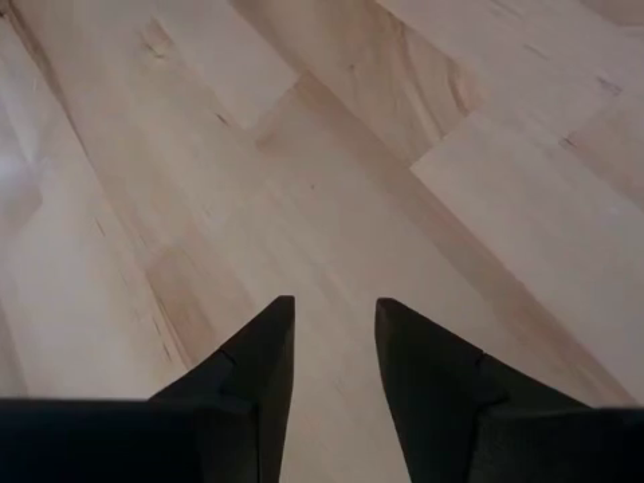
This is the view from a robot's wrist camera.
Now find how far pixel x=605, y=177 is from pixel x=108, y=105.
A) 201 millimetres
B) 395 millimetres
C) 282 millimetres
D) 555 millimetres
C) 282 millimetres
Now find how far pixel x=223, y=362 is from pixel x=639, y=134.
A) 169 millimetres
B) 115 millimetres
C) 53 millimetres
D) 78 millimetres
A) 169 millimetres
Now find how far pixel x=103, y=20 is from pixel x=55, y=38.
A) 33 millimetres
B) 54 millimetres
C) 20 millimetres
B) 54 millimetres
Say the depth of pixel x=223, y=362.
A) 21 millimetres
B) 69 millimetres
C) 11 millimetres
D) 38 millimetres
B) 69 millimetres
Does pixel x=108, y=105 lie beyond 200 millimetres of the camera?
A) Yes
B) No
A) Yes
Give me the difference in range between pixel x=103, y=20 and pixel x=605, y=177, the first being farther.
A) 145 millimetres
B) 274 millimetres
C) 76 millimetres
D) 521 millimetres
A) 145 millimetres
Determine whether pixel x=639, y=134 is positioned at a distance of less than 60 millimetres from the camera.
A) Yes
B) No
B) No
